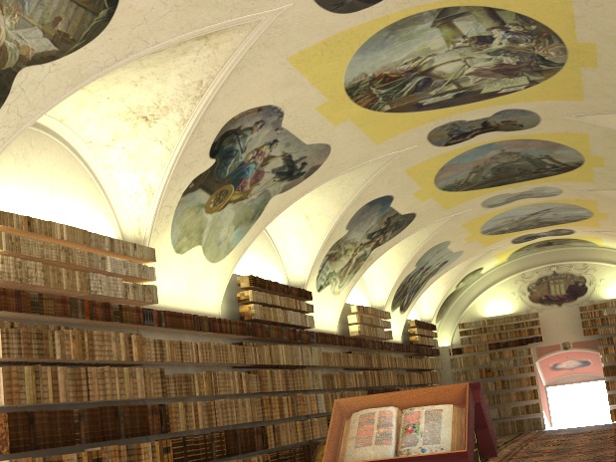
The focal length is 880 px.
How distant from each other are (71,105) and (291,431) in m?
8.99

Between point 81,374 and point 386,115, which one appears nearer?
point 81,374

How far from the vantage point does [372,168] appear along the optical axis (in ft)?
65.5

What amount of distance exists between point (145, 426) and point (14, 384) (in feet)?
10.0

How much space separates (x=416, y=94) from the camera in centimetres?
1653

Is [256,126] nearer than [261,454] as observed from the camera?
Yes

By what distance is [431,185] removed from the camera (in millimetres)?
22842

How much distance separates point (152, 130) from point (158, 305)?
10.8 ft

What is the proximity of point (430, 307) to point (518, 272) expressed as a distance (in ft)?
14.2

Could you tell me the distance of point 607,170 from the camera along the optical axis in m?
22.8

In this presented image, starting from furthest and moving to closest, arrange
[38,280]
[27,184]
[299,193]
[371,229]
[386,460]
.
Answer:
[371,229]
[299,193]
[27,184]
[38,280]
[386,460]

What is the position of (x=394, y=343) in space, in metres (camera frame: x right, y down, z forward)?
(2.87, 3.71, 29.06)

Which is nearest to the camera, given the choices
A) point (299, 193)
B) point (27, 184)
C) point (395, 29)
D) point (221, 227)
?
point (27, 184)

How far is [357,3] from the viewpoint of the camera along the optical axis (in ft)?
41.4

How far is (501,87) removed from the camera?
16.7 m

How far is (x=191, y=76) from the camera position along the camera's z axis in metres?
13.1

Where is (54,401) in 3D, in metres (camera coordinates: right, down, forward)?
(-3.24, 2.18, 11.26)

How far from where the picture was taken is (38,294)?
1140 cm

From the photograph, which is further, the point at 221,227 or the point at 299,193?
the point at 299,193

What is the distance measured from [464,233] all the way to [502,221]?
4.57ft

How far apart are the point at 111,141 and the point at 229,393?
5.16 m

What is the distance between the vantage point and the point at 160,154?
557 inches

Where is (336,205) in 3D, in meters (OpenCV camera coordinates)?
(0.69, -0.60, 20.96)
